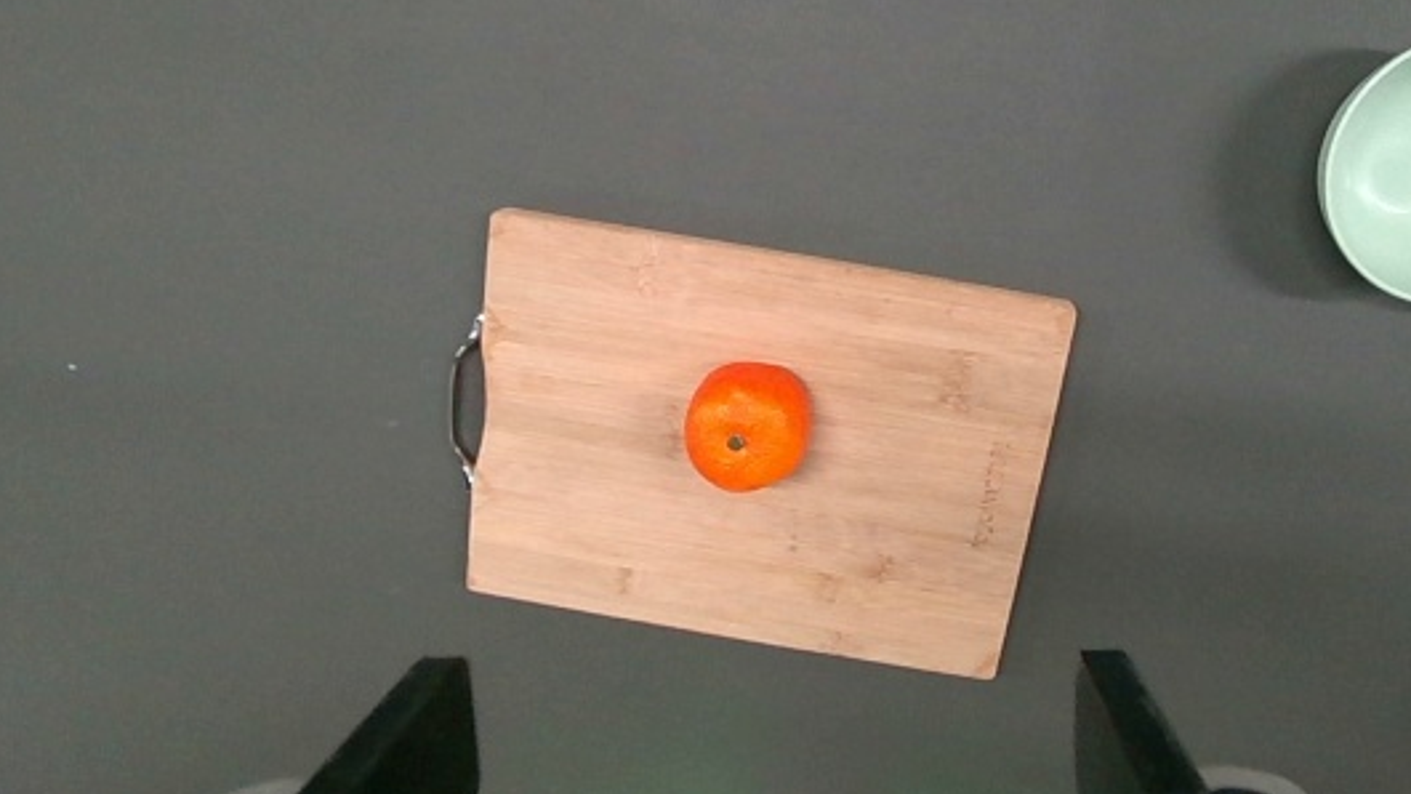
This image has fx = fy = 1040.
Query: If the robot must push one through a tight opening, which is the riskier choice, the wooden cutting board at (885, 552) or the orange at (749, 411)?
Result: the wooden cutting board
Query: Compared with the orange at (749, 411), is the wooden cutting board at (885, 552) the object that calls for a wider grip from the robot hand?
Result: yes
